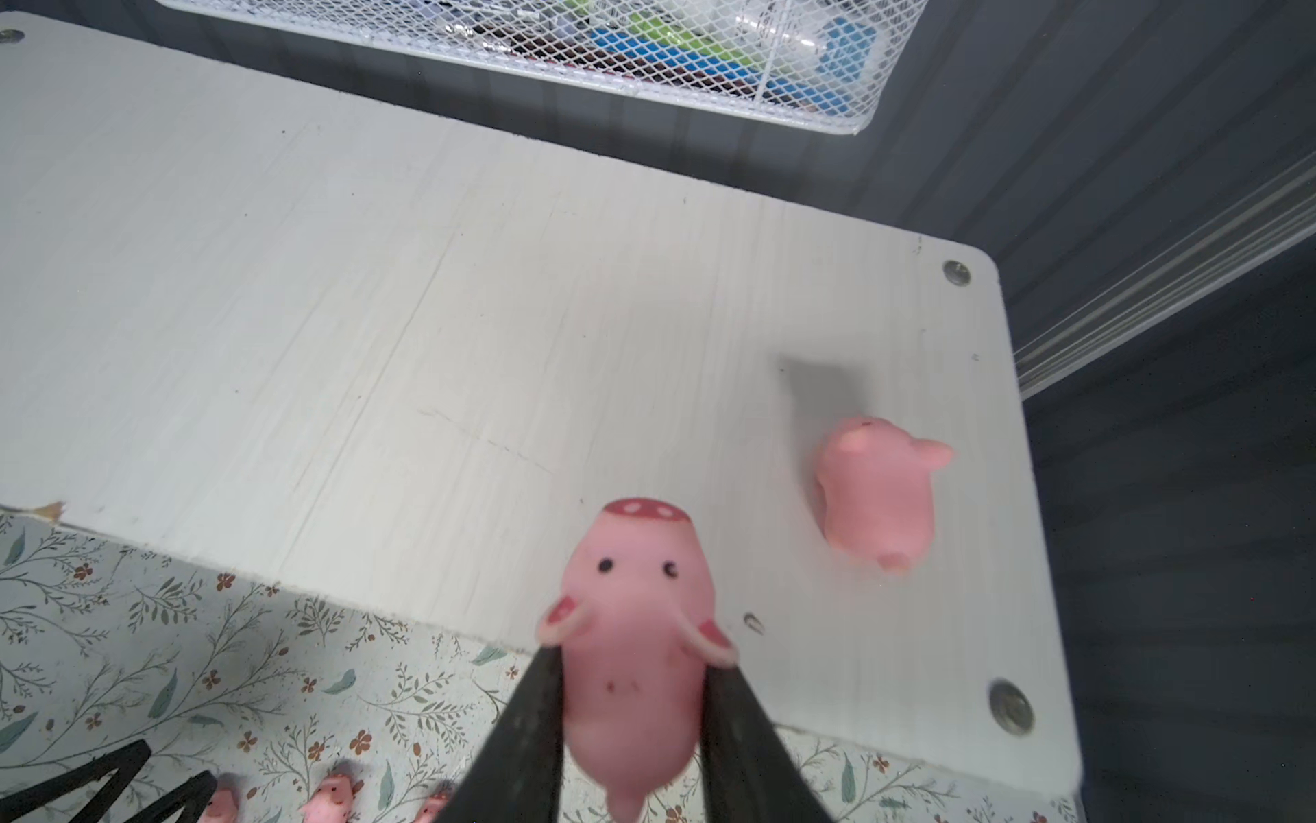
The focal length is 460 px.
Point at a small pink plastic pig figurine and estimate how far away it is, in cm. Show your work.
Location: (632, 627)
Endpoints: (564, 681), (720, 630)
Apparent size = sqrt((720 - 564)^2 + (681 - 630)^2) = 164 px
Actual size ≈ 2.8 cm
Distance from the camera = focal length * actual size / apparent size = 460 * 2.8 / 164 = 7.9 cm
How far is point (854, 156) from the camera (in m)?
0.39
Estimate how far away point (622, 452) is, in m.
0.16
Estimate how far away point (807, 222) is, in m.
0.21
